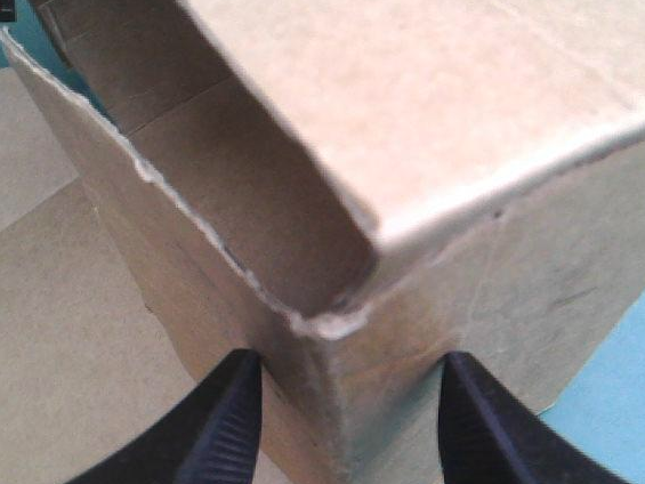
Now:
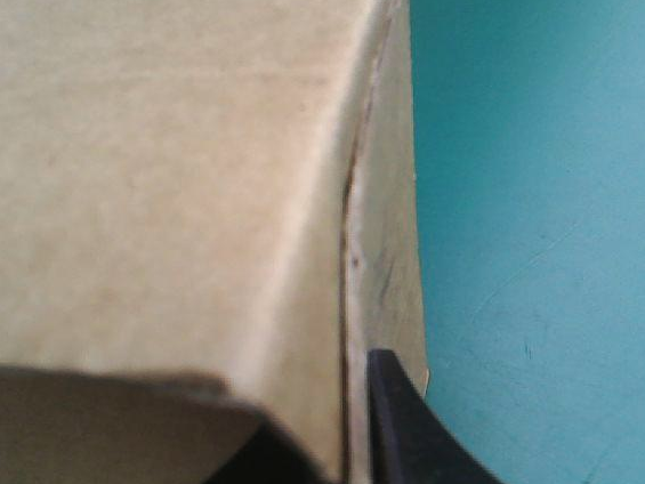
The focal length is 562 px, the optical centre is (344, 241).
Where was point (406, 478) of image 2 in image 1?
on the gripper
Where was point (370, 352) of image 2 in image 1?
on the gripper
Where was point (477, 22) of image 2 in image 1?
out of view
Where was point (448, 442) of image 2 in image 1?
on the gripper
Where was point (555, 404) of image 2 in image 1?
out of view
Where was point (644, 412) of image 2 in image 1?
out of view
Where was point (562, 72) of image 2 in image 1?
out of view
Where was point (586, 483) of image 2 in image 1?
out of view
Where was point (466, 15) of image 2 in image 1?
out of view
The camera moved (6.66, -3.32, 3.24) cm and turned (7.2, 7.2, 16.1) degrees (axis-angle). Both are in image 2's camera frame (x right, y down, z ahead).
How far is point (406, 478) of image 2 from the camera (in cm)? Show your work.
Same point in image 1: it moves with the camera, so can't triangulate
Depth by eye ~ 7.3 cm
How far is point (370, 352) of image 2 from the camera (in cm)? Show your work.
Same point in image 1: it moves with the camera, so can't triangulate
Depth by eye ~ 11.6 cm
